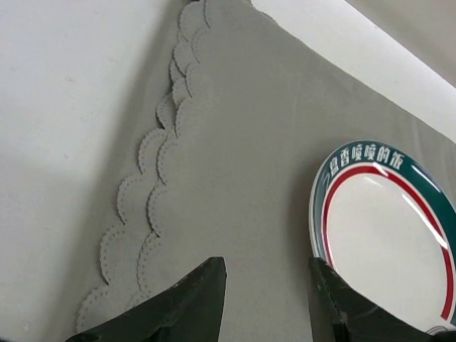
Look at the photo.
Input: Please report the left/right offset of the plate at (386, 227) from the gripper.
Output: right: 3.7 inches
Input: Moving forward 3 inches along where it's aimed, does the hand stay short of the plate?
Output: yes
